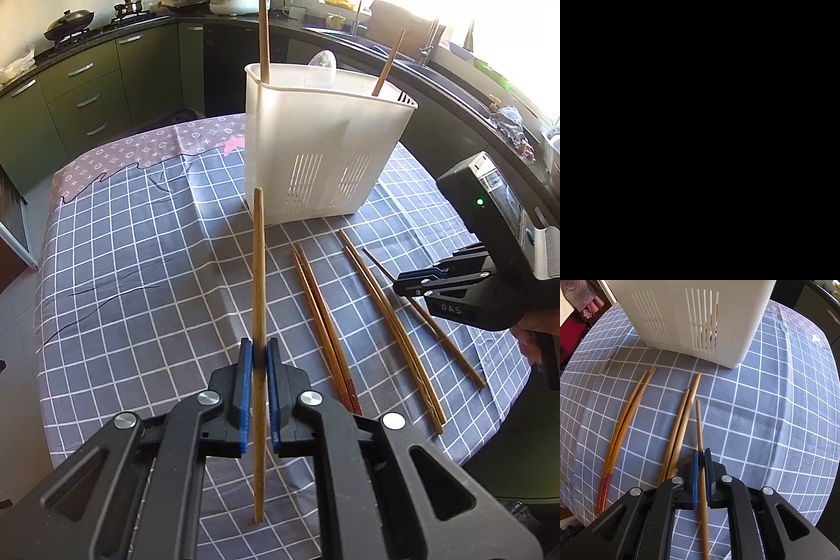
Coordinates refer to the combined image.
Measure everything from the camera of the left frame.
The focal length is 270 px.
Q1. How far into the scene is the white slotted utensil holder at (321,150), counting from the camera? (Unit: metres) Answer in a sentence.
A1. From the viewpoint of this photo, the white slotted utensil holder at (321,150) is 0.20 m away.

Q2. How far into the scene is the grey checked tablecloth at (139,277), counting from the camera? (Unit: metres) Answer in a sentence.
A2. From the viewpoint of this photo, the grey checked tablecloth at (139,277) is 0.23 m away.

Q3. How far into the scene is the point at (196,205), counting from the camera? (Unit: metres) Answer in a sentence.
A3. From the viewpoint of this photo, the point at (196,205) is 0.28 m away.

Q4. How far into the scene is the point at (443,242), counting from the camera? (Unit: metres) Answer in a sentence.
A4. From the viewpoint of this photo, the point at (443,242) is 0.32 m away.

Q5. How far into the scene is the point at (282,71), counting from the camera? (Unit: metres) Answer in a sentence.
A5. From the viewpoint of this photo, the point at (282,71) is 0.17 m away.

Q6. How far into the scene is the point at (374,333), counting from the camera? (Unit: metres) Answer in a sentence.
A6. From the viewpoint of this photo, the point at (374,333) is 0.24 m away.

